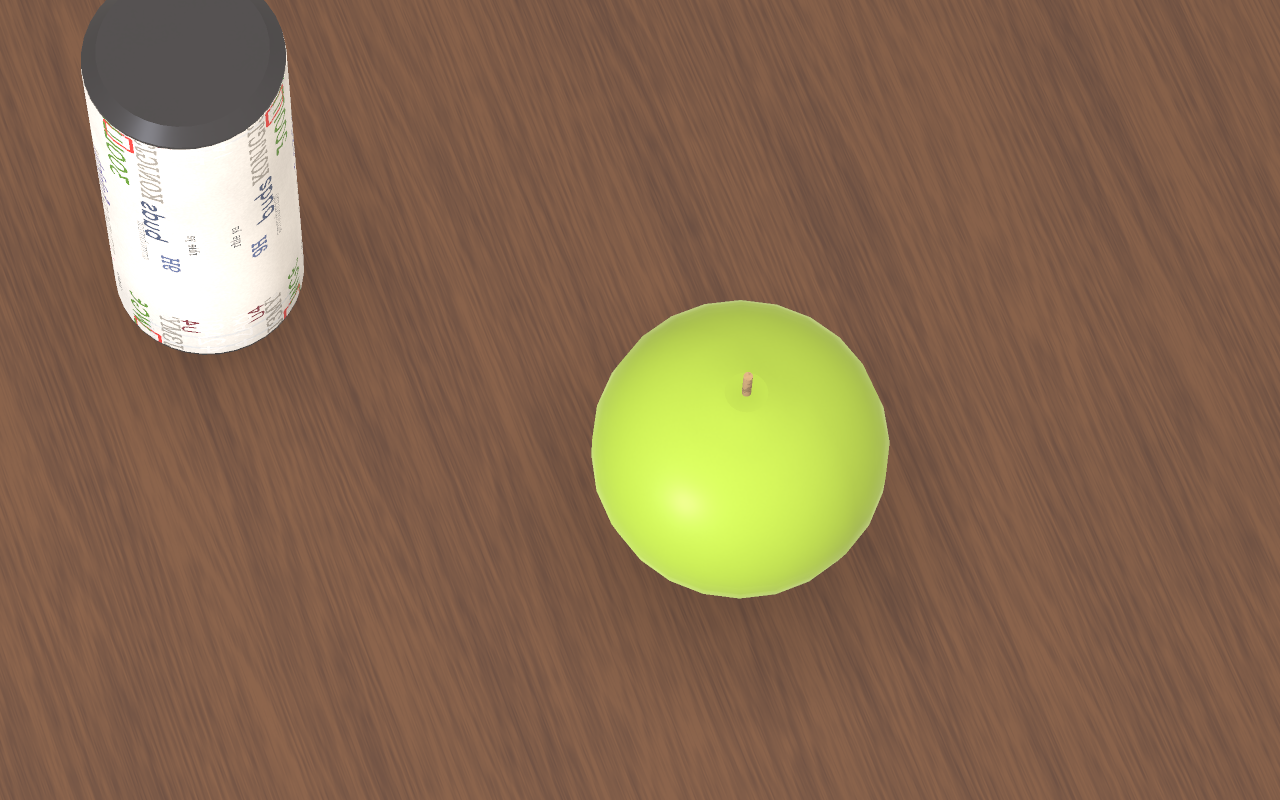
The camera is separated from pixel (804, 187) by 140 centimetres.
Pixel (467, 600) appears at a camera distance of 134 centimetres.
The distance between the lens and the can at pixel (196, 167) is 126 centimetres.
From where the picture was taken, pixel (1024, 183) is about 140 centimetres away.
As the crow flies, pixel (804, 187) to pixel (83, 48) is 24 centimetres.
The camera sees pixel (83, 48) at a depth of 126 centimetres.
